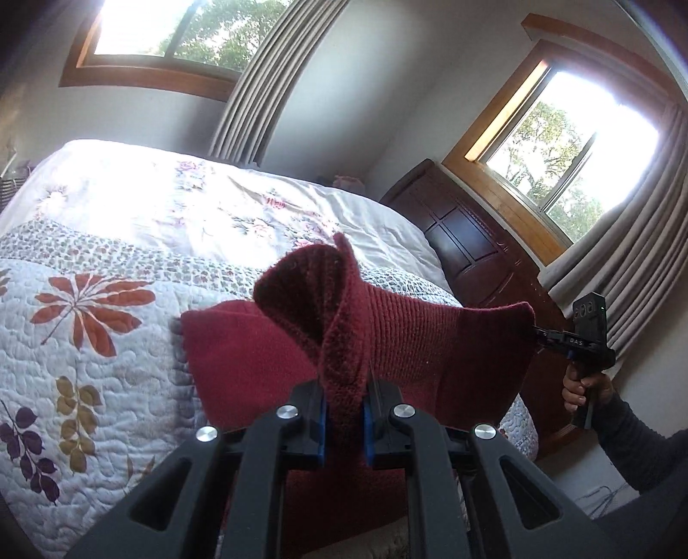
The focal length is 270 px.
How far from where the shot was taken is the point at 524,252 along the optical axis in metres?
1.09

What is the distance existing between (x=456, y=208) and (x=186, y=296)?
4.833ft

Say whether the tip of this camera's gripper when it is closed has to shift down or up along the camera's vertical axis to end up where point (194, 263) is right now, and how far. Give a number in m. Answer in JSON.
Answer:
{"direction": "up", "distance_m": 0.087}

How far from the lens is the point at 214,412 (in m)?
0.23

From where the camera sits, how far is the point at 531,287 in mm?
1024

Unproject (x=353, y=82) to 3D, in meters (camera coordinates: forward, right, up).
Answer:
(1.440, 0.071, 1.491)

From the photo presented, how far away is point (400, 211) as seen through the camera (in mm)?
1638

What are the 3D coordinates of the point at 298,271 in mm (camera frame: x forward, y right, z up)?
(113, -20, 9)

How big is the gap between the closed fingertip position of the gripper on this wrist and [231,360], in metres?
0.20

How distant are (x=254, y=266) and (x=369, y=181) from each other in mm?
1734

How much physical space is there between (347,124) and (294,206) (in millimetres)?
1149

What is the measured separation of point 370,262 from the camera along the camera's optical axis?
1029 mm

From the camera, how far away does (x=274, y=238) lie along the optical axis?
0.88 meters

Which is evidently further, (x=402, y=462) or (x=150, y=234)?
(x=150, y=234)

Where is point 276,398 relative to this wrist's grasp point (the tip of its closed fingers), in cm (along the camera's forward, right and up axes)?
(13.6, -7.4, -8.1)

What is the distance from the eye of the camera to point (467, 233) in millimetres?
1313

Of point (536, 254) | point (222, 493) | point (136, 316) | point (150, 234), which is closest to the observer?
point (222, 493)

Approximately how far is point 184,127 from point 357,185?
137.9 centimetres

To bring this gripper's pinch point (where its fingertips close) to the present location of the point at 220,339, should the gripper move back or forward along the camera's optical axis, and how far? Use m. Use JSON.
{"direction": "forward", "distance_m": 0.157}

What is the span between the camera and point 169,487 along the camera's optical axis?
4.2 centimetres

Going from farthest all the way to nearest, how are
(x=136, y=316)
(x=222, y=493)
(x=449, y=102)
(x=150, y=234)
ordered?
(x=449, y=102), (x=150, y=234), (x=136, y=316), (x=222, y=493)

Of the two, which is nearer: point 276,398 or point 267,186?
point 276,398

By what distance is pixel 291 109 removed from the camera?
146.2 cm

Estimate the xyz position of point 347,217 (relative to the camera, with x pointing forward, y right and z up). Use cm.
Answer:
(119.5, 1.6, 34.7)

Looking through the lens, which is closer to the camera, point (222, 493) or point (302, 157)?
point (222, 493)

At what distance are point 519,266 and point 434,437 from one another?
1335mm

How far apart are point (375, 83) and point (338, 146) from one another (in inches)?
23.93
